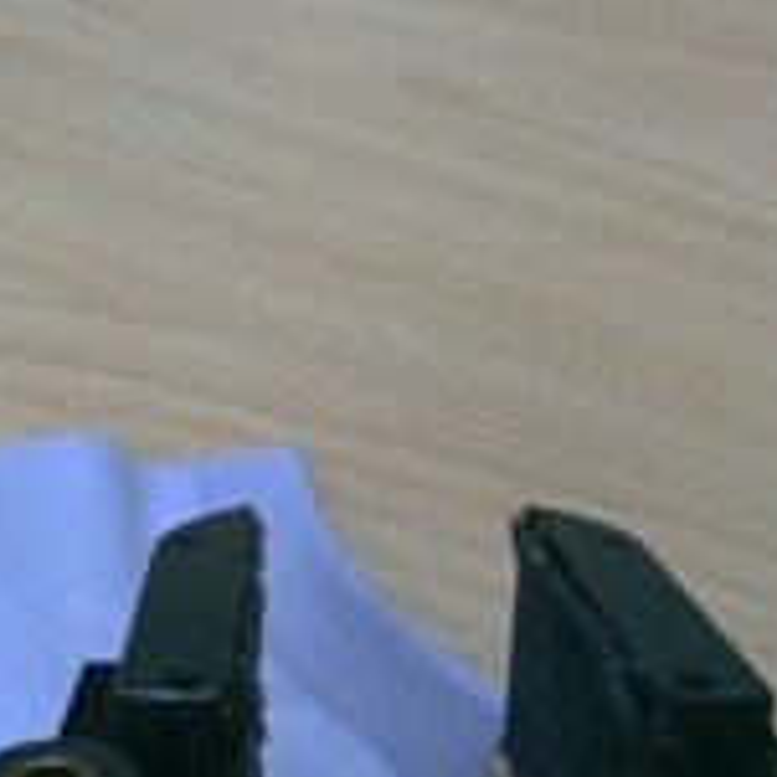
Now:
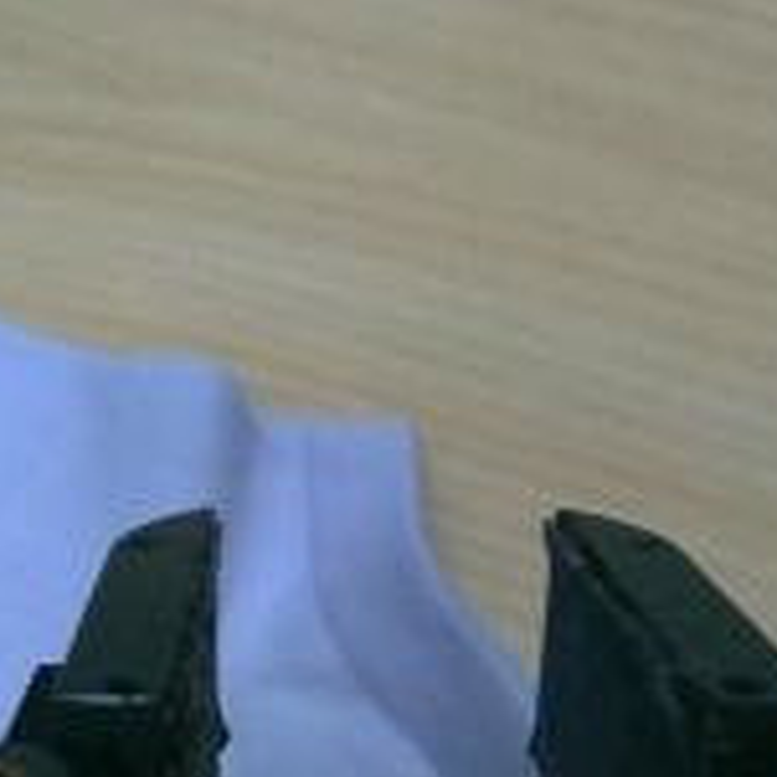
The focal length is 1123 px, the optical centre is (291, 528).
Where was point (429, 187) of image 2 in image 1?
[458, 437]
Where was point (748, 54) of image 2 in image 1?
out of view
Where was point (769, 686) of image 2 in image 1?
on the gripper
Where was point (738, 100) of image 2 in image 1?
out of view
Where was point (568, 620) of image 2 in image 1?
on the gripper
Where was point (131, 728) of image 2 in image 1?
on the gripper
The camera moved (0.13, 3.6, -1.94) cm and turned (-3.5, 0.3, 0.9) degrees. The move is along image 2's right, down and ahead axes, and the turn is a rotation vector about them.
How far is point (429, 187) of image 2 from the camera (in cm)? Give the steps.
Match in image 1: (458, 437)
Lens distortion: small
Without the rotation = (458, 437) rotated by (3.5, -0.3, -0.9) degrees = (451, 365)
Shift in y = 365 - 187 = 178 px
Pixels from centre = 365 - 528 = -163 px
Depth = (focal length * move down - pixels from centre * move ahead) / shift = (1123 * 3.6 - (-163) * (-1.94)) / 178 = (4042.8 - 316.22) / 178 = 3726.58 / 178 = 20.9 cm
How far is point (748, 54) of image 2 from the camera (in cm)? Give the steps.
Match in image 1: out of view, so can't triangulate
Estimated depth ≈ 22.5 cm
